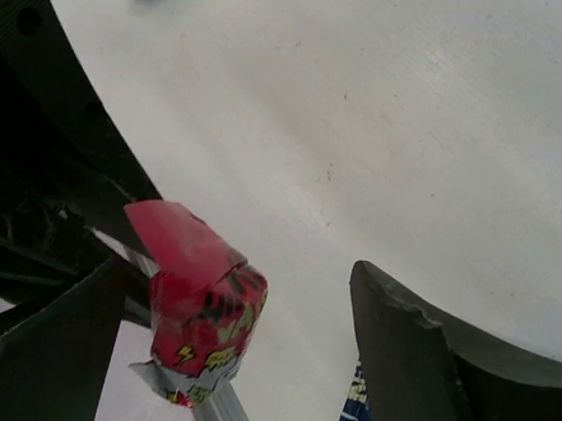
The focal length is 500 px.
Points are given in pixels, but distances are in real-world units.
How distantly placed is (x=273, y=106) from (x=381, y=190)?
11.8 cm

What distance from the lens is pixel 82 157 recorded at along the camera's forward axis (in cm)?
14.8

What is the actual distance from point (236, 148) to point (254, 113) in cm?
3.1

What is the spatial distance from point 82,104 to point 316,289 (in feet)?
0.730

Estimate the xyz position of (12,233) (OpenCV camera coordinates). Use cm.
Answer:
(-7.4, 0.6, 13.4)

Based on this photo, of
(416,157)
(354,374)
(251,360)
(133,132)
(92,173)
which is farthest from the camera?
(133,132)

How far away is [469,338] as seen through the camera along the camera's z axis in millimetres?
89

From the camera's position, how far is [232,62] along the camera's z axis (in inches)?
16.68

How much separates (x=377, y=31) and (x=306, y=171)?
10.7 cm

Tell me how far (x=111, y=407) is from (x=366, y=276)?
383mm

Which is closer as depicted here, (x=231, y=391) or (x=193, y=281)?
(x=193, y=281)

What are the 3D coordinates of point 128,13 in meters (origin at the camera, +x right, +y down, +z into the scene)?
(-0.167, -0.215, 0.536)

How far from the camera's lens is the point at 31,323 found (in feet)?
0.294

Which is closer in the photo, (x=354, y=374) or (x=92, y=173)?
(x=92, y=173)

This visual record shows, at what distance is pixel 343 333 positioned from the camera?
31.7 cm

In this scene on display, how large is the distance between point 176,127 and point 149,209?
0.309 metres

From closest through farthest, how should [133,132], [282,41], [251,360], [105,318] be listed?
[105,318] → [251,360] → [282,41] → [133,132]

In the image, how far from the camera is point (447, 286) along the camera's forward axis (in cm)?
28.4

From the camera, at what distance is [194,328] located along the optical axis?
0.482 feet

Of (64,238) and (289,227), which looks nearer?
(64,238)

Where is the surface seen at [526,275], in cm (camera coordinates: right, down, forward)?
(12.7, 3.4, 26.2)

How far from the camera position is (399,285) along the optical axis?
0.396 feet

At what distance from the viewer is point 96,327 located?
0.118 metres
